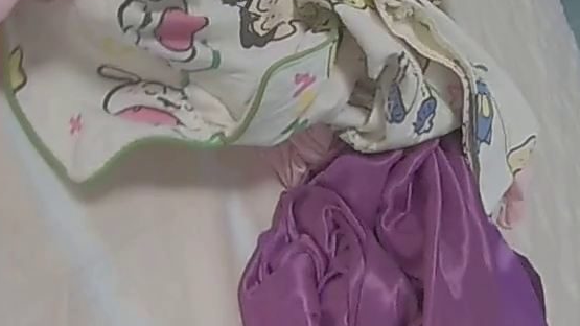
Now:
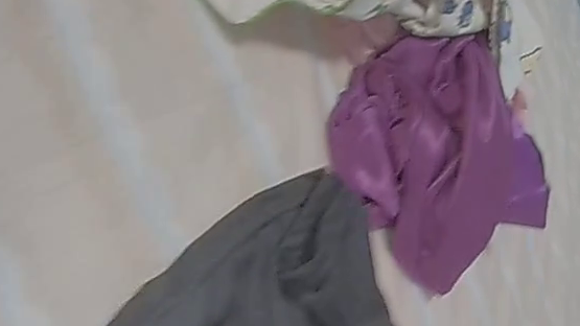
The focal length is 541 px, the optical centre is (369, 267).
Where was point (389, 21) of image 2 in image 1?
[320, 133]
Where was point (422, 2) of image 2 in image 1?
[363, 105]
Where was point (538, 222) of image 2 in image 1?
out of view
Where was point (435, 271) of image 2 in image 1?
out of view
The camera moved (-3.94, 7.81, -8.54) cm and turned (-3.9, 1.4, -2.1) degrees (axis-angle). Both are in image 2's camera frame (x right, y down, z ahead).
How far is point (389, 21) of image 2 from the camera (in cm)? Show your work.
Same point in image 1: (320, 133)
Lens distortion: too large to triangulate
Estimated depth ≈ 33.4 cm
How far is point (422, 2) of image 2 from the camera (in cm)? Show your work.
Same point in image 1: (363, 105)
Lens distortion: too large to triangulate
Estimated depth ≈ 31.8 cm
